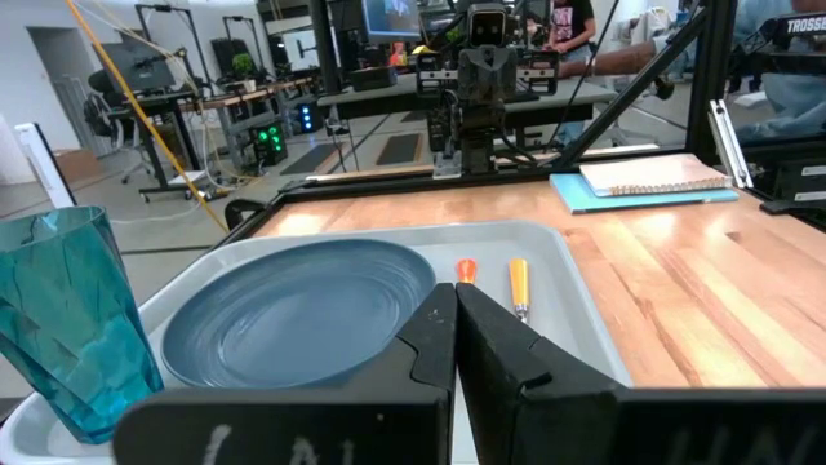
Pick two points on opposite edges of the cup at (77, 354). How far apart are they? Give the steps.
True span ≈ 16.9 cm
Opposite edges: (31, 216), (105, 439)
Apparent span = √((105 − 31)² + (439 − 216)²) = 235 px
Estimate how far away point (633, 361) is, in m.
0.316
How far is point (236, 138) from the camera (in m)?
4.743
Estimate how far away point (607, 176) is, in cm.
64.2
